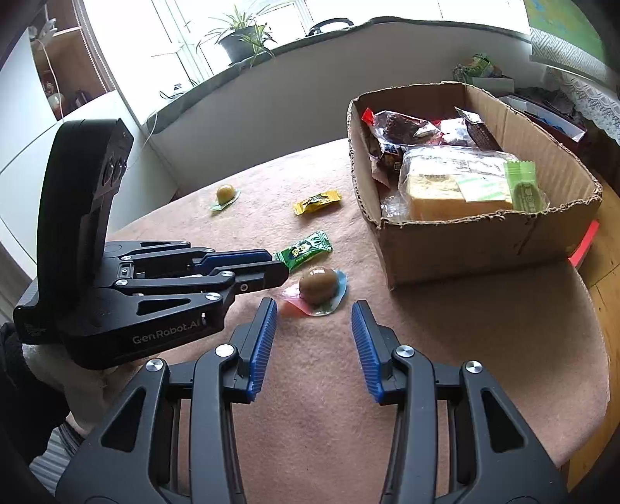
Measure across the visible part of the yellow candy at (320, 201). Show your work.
Physical span ≈ 4.8 cm
Edge pixels: (294, 212), (340, 193)
Span in the image = √((340 − 294)² + (212 − 193)²) = 50 px
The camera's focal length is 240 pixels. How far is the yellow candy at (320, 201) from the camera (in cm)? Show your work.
Depth = focal length × physical span / span in the image = 240 × 4.8 / 50 = 23.0 cm
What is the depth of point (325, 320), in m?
0.15
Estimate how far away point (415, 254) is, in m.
0.11
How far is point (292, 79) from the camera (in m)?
0.58
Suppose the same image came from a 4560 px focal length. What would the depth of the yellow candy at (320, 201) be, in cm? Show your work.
Depth = focal length × physical span / span in the image = 4560 × 4.8 / 50 = 437.8 cm
